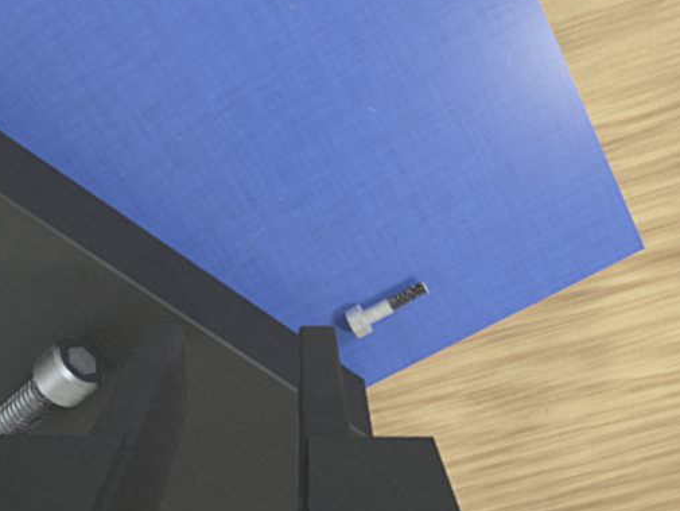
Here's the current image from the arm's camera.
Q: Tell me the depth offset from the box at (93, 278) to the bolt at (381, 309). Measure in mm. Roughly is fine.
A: 42
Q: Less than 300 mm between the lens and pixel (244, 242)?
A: yep
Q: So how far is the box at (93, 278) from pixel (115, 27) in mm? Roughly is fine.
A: 84
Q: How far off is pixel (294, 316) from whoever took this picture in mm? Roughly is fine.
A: 222
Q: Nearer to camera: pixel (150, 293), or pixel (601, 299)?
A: pixel (150, 293)
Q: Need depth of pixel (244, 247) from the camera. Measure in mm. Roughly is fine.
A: 211
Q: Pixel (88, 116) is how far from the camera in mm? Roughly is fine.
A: 193
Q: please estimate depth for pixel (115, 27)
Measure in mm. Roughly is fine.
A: 184
